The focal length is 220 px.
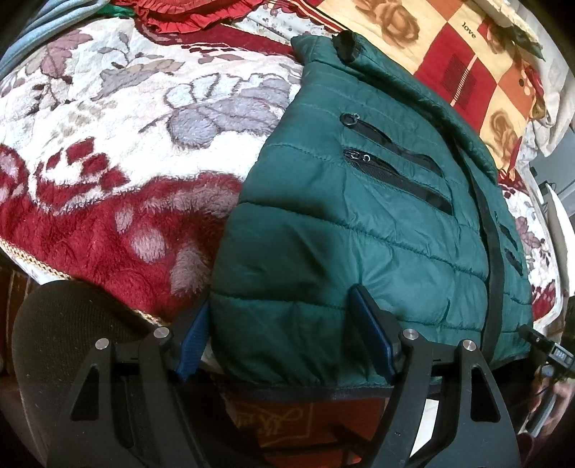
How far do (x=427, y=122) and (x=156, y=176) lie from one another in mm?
320

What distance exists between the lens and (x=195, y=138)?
13.8 cm

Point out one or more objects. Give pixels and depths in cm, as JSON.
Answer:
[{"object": "green jacket", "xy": [359, 223], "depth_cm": 11.5}, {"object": "plush blanket", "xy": [118, 151], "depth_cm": 12.4}]

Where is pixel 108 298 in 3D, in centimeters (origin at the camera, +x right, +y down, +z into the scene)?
(-10.6, 3.8, 9.9)

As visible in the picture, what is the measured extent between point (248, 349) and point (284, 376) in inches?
0.82

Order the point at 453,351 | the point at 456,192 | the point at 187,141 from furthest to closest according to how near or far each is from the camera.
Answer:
1. the point at 456,192
2. the point at 187,141
3. the point at 453,351

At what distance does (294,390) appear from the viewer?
85mm

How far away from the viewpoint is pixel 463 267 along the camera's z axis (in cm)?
12.6

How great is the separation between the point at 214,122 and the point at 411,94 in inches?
10.30

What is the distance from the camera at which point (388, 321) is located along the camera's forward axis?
0.259ft

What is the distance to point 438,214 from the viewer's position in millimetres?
138

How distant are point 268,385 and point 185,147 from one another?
151mm

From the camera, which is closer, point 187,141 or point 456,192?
point 187,141

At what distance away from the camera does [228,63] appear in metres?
0.22

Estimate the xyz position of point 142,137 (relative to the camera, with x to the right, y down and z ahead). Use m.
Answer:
(-0.109, -0.076, 0.133)

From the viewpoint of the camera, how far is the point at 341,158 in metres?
0.13

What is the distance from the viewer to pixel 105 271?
10.3 cm

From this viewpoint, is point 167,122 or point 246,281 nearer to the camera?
point 246,281
